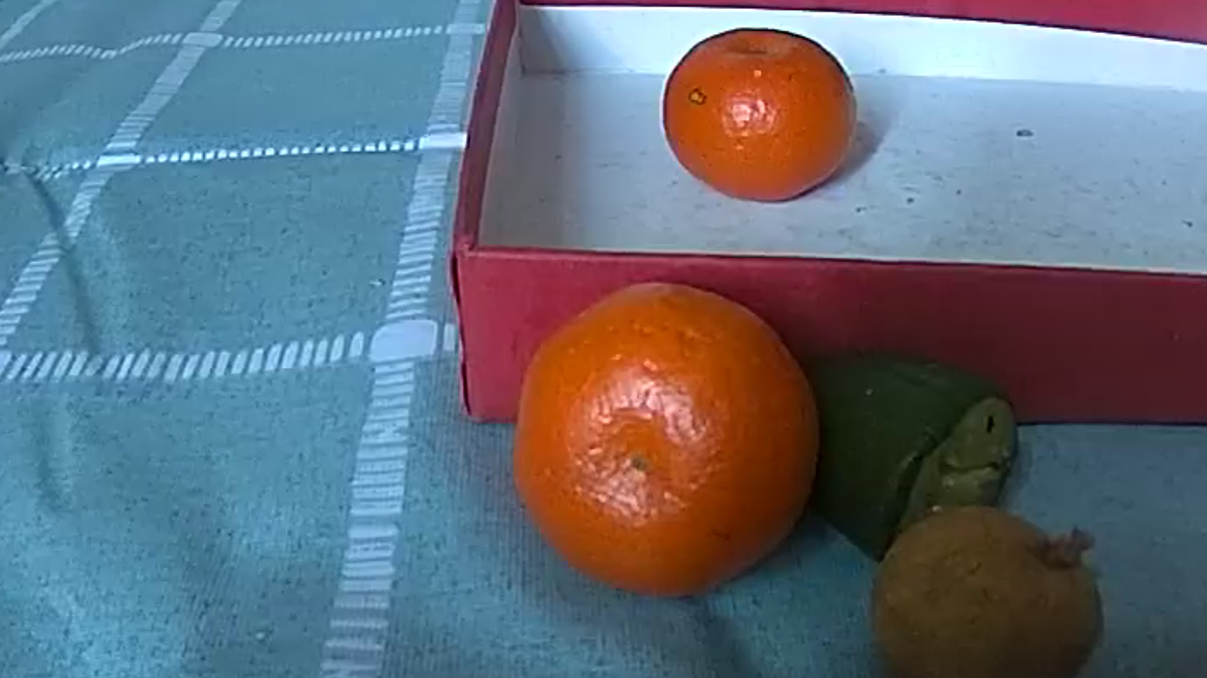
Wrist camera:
> If this image were split down the middle into two tiles, which tile would lack the red cardboard box lid, right or left?
left
> Is the red cardboard box lid neither right of the centre nor in the exact middle of the photo?
no
> Does `assert z(the orange at pixel (665, 413)) <= z(the red cardboard box lid)` pass, with z the distance along the camera's optical axis?
yes
> If the two were slid sideways, each keeping its distance from the camera, until they overlapped in the picture, which of the red cardboard box lid or the orange at pixel (665, 413) would be on top?
the orange
